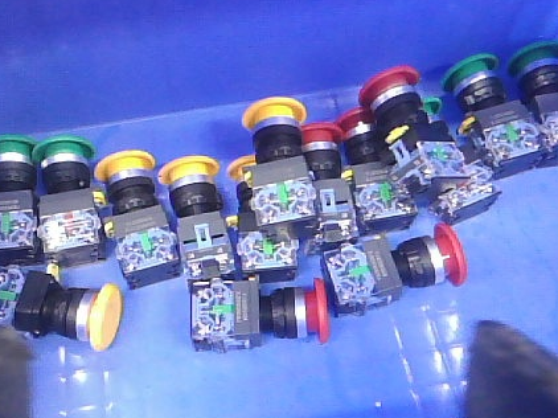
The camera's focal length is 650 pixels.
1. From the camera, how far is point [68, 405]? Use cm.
About 35.7cm from the camera.
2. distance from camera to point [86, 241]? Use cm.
Roughly 37.2cm.
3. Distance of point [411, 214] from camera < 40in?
yes
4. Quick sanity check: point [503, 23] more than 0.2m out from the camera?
yes
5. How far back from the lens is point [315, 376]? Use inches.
14.6in from the camera.
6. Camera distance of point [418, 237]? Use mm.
386mm from the camera.
